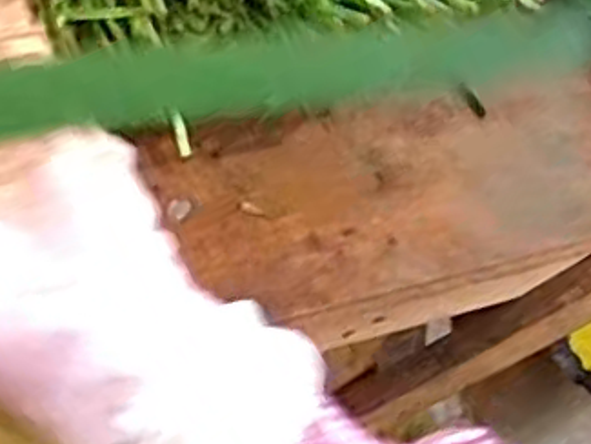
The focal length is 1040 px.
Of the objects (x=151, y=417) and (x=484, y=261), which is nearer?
(x=151, y=417)

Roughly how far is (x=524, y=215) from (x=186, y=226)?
0.577ft

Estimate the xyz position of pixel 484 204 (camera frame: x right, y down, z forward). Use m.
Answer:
(0.101, -0.009, 0.546)

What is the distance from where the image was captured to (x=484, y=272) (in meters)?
0.526

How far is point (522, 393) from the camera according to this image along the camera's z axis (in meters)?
0.842

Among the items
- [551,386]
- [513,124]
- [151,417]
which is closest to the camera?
[151,417]

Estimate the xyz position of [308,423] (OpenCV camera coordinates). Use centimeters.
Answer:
(0.3, 4.9, 25.3)

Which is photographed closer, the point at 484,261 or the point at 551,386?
the point at 484,261

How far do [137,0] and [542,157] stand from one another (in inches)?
9.11

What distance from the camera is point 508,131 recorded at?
57.8cm

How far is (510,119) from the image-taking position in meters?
0.583

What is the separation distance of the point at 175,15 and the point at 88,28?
0.045m

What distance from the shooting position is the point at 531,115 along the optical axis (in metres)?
0.584

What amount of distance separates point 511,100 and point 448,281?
5.12 inches

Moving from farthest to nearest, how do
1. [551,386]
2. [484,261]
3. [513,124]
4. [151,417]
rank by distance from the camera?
[551,386], [513,124], [484,261], [151,417]

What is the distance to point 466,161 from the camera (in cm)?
56.8

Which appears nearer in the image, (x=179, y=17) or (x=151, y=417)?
(x=151, y=417)

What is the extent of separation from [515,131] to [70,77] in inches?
17.97

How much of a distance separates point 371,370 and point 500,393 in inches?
12.07

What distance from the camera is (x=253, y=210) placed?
21.44 inches

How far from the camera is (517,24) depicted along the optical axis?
609 mm

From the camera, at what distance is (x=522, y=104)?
1.928 feet

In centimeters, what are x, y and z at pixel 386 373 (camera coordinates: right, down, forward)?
(5.1, 8.4, 57.5)
